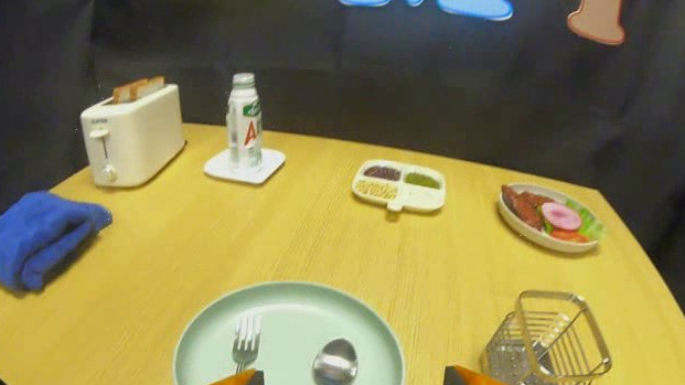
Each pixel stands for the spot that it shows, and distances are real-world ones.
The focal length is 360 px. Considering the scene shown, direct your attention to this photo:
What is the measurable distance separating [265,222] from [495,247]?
1.066ft

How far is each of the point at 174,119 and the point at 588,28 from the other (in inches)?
35.77

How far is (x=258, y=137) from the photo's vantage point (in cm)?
64.1

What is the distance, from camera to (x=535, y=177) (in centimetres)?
76.2

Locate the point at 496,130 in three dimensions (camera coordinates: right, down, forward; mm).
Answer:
(347, -169, 762)

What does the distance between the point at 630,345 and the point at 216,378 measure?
1.506 feet

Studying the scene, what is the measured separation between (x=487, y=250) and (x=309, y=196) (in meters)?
0.283

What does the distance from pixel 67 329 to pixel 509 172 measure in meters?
0.852

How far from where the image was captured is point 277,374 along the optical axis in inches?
10.38

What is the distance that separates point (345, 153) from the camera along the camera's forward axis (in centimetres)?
75.4

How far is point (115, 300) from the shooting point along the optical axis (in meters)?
0.322

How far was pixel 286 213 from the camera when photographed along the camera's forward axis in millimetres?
512

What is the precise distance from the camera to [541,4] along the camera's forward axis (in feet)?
1.920

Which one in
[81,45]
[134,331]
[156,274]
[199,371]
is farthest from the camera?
[81,45]

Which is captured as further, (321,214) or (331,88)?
(331,88)

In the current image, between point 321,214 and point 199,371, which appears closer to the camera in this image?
point 199,371

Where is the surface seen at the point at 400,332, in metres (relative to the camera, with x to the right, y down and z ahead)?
(0.057, 0.154, 0.321)

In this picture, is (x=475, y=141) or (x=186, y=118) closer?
(x=475, y=141)

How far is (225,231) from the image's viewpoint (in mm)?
460

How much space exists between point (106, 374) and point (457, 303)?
0.369m

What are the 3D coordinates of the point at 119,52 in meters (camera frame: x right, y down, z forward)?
(-0.666, -0.511, 0.867)

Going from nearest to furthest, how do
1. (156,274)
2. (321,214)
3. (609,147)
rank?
1. (156,274)
2. (321,214)
3. (609,147)

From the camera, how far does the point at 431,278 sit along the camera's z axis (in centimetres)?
40.2
